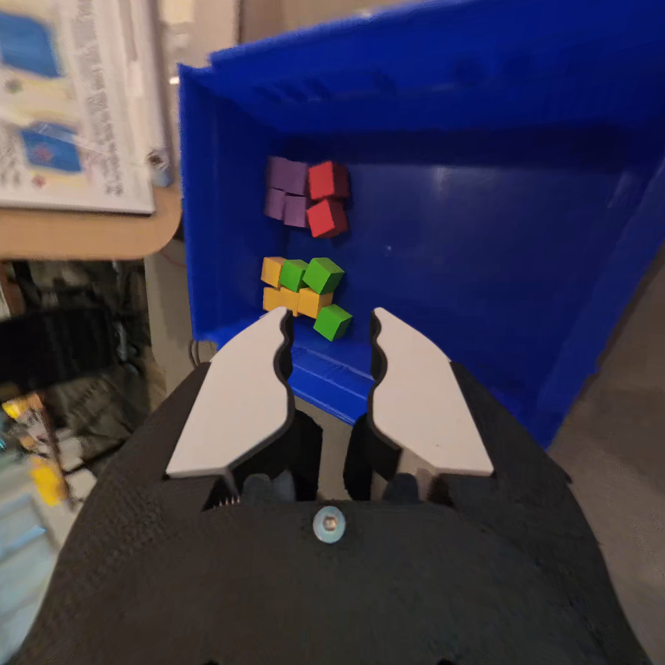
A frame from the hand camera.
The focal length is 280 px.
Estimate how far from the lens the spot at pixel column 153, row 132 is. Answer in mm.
That's 208 millimetres.
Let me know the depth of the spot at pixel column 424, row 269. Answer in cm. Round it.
It's roughly 23 centimetres from the lens.
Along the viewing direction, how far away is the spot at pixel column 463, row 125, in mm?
It's roughly 190 millimetres from the lens.
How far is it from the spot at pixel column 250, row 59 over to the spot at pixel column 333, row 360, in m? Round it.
Close to 0.21 metres.
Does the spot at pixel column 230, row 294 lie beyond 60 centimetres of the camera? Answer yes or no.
no
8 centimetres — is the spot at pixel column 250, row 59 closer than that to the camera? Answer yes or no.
no
